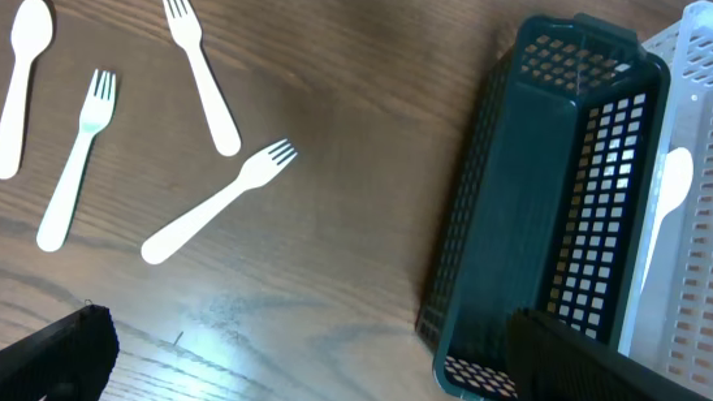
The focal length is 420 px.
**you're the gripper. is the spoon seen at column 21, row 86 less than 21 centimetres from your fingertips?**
nope

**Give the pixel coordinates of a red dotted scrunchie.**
not found

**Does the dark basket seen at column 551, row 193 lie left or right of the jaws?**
right

